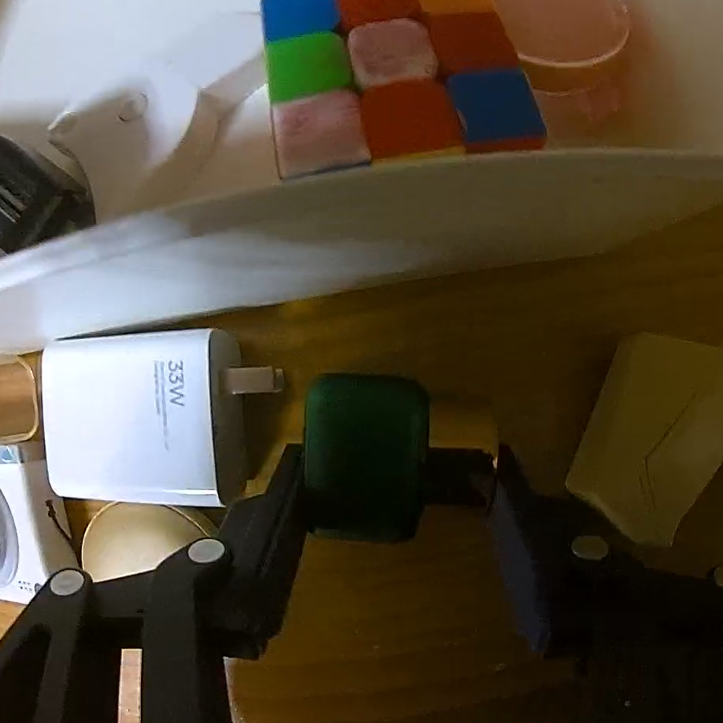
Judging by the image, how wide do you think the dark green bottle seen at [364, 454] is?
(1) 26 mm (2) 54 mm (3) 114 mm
(1)
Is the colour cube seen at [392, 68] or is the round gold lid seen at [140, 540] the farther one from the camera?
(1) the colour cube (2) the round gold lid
(2)
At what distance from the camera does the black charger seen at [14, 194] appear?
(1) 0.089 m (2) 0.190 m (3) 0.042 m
(1)
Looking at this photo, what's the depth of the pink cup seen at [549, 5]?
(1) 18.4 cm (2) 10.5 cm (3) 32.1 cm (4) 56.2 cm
(2)
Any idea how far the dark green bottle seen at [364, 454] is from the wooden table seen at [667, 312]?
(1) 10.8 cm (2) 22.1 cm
(1)
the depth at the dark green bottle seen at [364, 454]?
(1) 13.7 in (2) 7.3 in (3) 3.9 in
(3)
